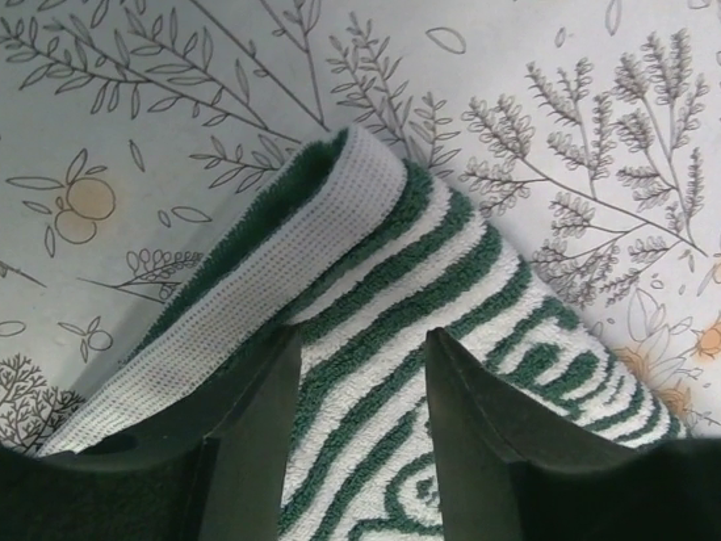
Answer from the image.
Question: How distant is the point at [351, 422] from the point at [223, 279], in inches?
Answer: 2.6 in

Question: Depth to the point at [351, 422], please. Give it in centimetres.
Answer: 17.0 cm

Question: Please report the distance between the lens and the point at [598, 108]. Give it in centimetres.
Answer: 16.3 cm

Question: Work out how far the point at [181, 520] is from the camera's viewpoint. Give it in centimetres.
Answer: 6.1 cm

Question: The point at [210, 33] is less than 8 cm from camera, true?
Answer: No

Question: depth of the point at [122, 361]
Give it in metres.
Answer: 0.146 m

